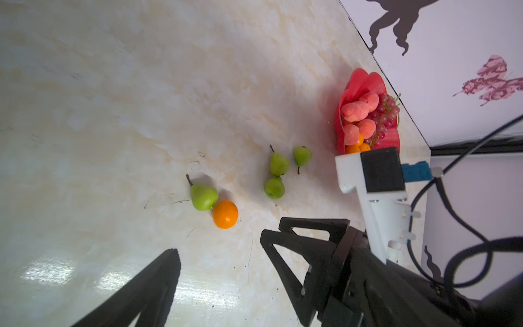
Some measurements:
You point straight at the red scalloped fruit bowl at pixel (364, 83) after moving 23 cm to the right and 4 cm up.
The side of the gripper that the pear at pixel (204, 194) is on is the left.
The remaining forward travel before the fingers are even with the pear at pixel (204, 194) is 11 cm.
Looking through the camera, the red scalloped fruit bowl is about 41 cm away.
